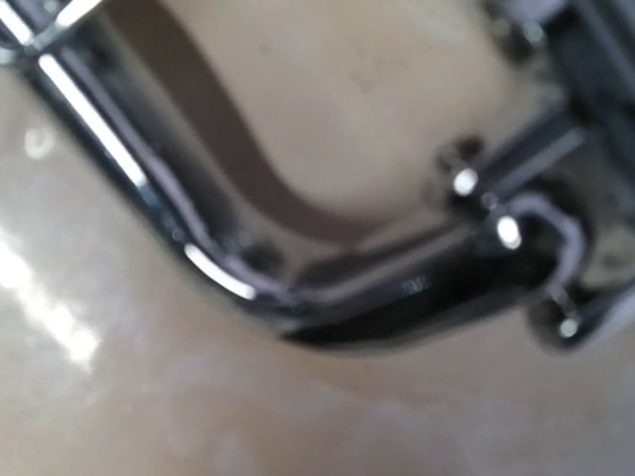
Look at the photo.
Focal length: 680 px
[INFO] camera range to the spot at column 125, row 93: 62mm
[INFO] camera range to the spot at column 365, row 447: 85mm
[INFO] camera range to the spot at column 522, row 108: 48mm
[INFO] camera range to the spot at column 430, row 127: 74mm
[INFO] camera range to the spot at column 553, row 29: 43mm
